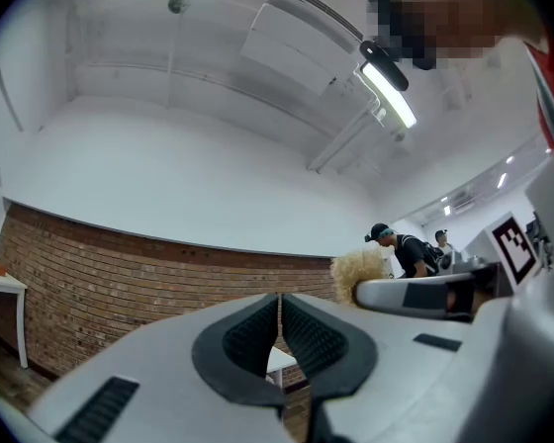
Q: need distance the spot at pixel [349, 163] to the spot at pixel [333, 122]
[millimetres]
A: 912 mm.
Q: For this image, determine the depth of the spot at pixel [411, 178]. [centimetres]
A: 244.9 cm.
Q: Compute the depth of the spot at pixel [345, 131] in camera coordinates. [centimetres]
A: 176.1 cm.
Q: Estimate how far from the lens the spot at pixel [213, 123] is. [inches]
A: 66.6 in.
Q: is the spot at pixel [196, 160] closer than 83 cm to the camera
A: No.
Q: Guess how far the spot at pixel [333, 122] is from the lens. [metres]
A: 2.073 m.
